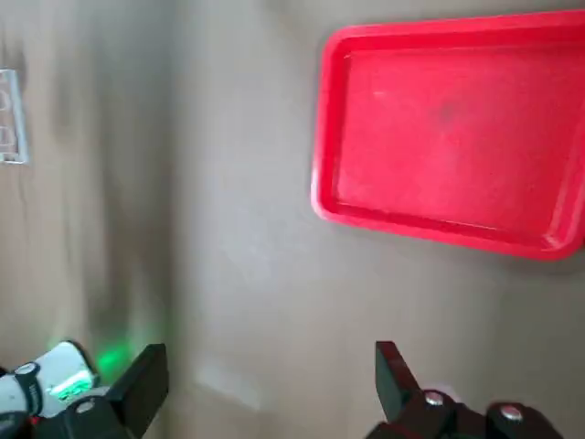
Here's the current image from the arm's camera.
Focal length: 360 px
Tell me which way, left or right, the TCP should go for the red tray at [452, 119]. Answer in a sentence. That's right.
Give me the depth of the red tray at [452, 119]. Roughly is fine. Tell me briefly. Depth: 45 cm.
